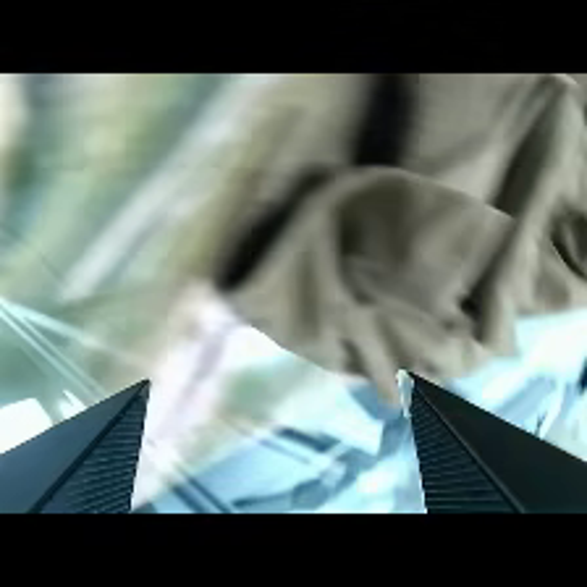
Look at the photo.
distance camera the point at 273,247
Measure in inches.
About 10.8 in from the camera.
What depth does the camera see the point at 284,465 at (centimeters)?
About 37.3 cm from the camera.
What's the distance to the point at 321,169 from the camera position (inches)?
Around 10.9 in.
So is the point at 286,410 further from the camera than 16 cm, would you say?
yep
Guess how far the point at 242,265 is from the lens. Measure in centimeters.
I'd estimate 27.0 cm.
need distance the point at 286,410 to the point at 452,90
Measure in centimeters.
Just about 18.8 cm.
